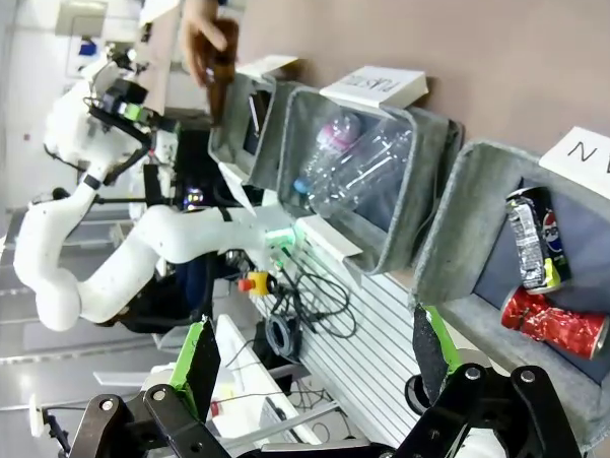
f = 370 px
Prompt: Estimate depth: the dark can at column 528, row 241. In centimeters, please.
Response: About 35.4 cm.

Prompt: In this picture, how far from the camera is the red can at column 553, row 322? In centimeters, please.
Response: About 32.3 cm.

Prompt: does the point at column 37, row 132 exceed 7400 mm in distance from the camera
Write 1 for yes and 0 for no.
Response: 0

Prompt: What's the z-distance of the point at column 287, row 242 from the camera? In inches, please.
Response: About 38.4 in.

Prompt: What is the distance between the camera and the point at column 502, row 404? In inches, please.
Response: About 3.4 in.

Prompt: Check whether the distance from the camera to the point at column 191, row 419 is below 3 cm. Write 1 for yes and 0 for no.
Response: 0

